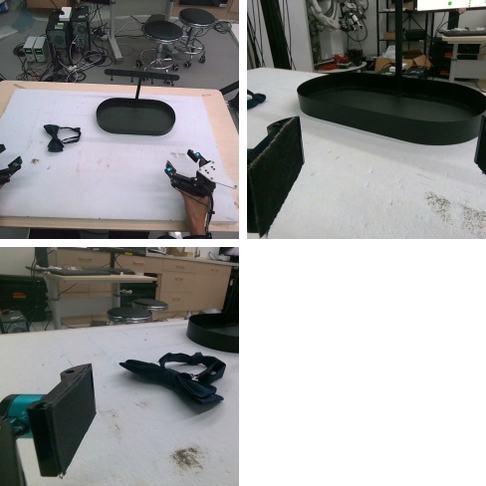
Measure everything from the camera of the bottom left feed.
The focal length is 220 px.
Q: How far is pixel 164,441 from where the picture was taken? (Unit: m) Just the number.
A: 0.175
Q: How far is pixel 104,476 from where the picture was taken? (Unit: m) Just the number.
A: 0.150
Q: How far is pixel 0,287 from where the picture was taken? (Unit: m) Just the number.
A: 2.444
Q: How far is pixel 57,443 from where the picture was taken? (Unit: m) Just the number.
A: 0.071
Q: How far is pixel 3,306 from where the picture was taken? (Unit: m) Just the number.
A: 2.511
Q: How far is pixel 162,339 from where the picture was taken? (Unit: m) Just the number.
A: 0.405
